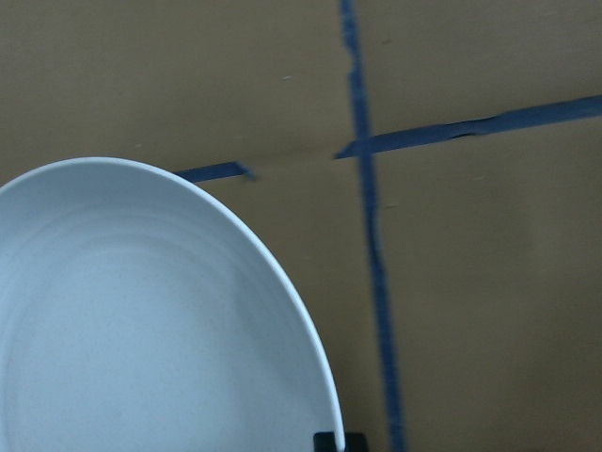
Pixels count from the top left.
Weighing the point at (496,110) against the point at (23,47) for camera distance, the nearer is the point at (496,110).
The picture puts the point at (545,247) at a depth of 229 mm.
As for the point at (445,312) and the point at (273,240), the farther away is the point at (273,240).
